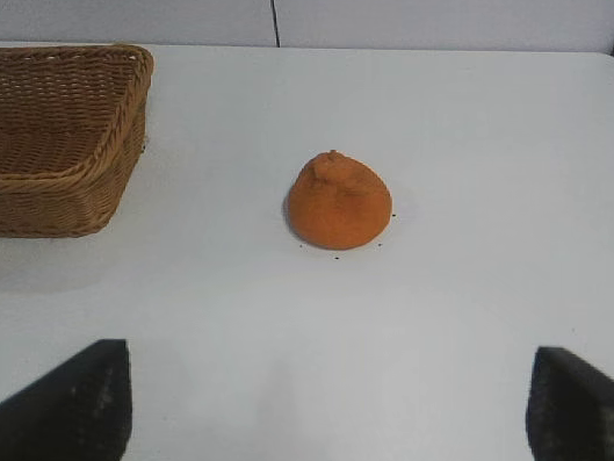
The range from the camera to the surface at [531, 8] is 61 cm.
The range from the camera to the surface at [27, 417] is 9 cm.
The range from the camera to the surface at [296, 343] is 38 cm.
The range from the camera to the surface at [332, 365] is 37 cm.
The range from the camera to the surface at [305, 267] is 43 cm.
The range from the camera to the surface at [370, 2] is 62 cm.
